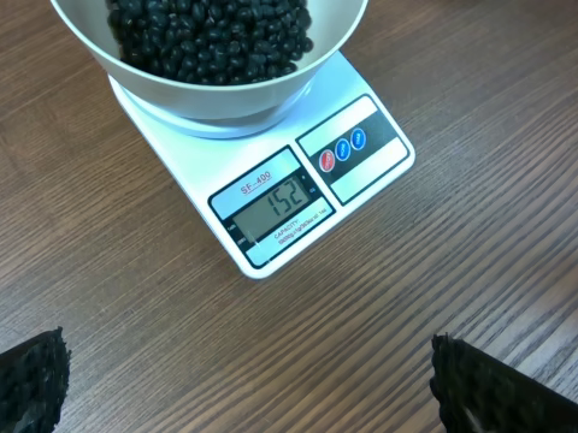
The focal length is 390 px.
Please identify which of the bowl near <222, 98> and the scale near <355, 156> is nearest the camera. the bowl
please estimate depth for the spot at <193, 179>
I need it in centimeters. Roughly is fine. 24 cm
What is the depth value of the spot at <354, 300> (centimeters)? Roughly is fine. 27 cm
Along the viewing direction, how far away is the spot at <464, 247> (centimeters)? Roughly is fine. 29 cm
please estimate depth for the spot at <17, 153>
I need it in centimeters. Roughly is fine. 25 cm
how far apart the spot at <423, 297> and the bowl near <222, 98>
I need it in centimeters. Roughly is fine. 19 cm
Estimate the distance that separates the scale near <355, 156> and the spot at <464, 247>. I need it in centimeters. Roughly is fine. 11 cm
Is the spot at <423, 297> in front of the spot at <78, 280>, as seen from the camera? no
